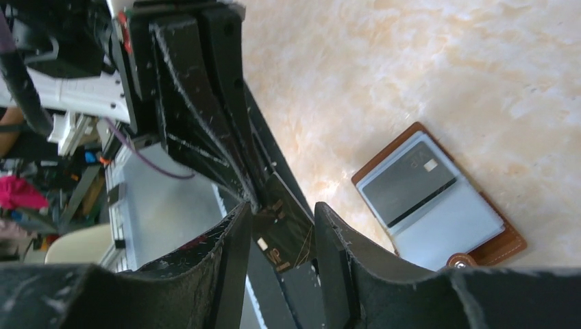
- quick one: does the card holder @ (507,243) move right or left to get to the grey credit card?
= left
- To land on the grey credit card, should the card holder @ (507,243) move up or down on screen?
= up
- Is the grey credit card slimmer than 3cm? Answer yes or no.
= no
